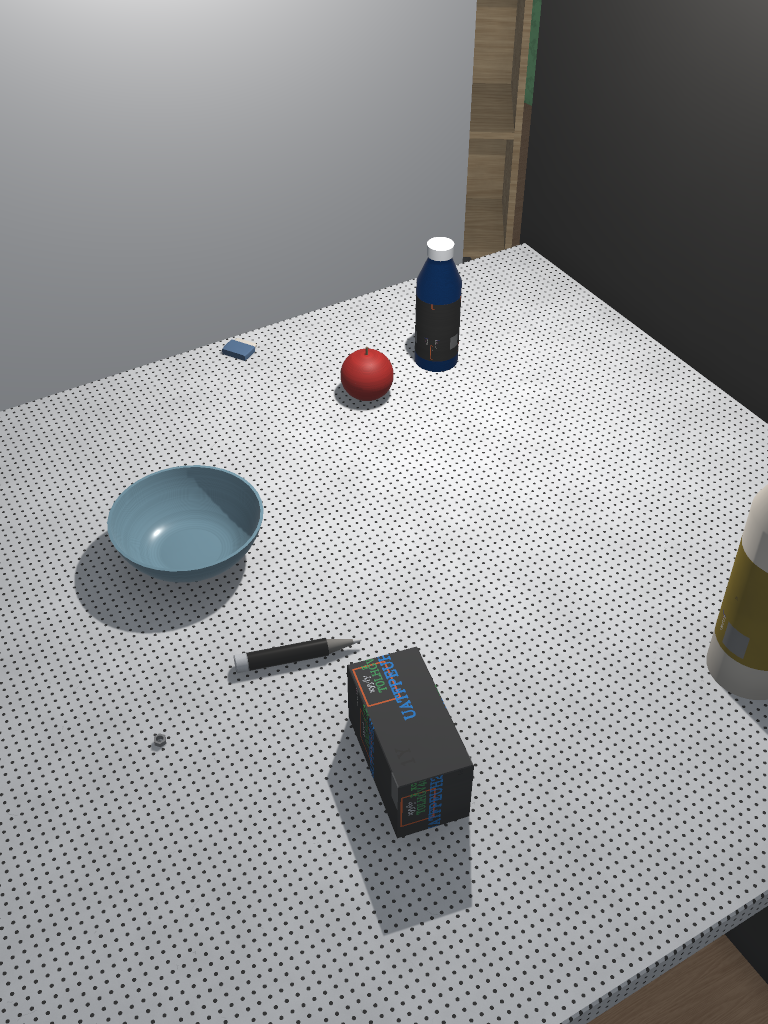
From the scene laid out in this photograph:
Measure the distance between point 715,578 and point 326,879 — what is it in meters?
0.483

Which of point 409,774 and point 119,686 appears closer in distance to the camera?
point 409,774

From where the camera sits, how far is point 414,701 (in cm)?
91.4

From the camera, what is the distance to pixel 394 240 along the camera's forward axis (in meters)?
1.678

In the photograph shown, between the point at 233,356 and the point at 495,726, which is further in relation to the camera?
the point at 233,356

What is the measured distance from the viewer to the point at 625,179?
134.8 cm

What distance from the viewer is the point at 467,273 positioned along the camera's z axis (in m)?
1.516

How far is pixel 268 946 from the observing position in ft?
2.754

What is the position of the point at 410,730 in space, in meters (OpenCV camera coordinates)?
(0.021, 0.170, 0.894)

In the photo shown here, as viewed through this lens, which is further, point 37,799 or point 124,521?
point 124,521

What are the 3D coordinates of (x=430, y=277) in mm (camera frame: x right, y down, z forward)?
(52, -261, 1280)

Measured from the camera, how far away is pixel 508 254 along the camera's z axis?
1.552 m

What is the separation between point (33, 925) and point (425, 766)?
31.2 centimetres

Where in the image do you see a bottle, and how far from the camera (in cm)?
(438, 308), 129.6 cm

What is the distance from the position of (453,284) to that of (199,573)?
0.458 m

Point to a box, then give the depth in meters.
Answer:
(409, 742), 0.885 meters

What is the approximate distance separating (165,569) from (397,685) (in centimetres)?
25.8

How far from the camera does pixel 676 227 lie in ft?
4.270

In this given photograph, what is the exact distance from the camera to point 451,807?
0.900 m
